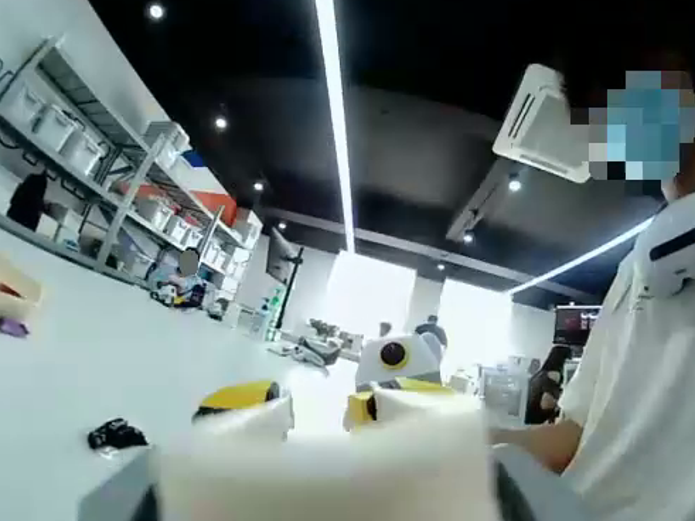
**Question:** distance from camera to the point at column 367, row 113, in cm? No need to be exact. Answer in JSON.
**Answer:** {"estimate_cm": 273}

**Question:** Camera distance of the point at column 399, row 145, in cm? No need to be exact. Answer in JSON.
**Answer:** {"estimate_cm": 306}

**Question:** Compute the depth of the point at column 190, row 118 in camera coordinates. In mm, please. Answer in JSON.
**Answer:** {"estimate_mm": 3055}

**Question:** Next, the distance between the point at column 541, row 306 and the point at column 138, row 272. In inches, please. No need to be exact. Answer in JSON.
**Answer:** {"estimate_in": 285}

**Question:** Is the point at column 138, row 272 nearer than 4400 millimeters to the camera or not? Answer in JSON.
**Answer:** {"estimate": true}

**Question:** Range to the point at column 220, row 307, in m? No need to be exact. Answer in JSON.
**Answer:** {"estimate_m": 1.53}

